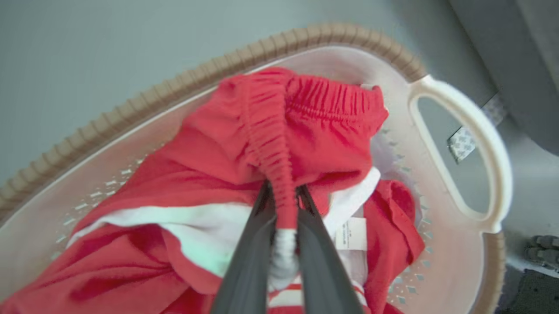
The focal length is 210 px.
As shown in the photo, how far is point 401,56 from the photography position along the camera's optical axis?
0.12 m

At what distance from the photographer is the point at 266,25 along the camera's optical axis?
263mm

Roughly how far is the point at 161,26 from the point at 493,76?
41.7 centimetres

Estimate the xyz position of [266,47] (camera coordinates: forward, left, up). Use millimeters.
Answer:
(123, 8, 70)

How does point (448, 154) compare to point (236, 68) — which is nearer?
point (236, 68)

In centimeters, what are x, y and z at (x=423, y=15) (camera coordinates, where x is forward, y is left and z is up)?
(30.9, -21.7, 23.0)

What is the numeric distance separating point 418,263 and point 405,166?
0.09m

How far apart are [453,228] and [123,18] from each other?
37.6cm

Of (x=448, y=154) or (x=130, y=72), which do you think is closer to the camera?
(x=130, y=72)

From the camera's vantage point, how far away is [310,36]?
0.12 m

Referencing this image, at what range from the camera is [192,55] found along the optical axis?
0.800 ft

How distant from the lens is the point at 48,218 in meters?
0.13

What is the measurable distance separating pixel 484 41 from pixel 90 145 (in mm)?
402

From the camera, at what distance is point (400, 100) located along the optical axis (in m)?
0.14

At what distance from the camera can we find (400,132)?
0.491 feet

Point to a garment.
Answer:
[270,131]

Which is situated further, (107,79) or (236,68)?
(107,79)

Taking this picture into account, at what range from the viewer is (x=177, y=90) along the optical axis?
0.382 feet
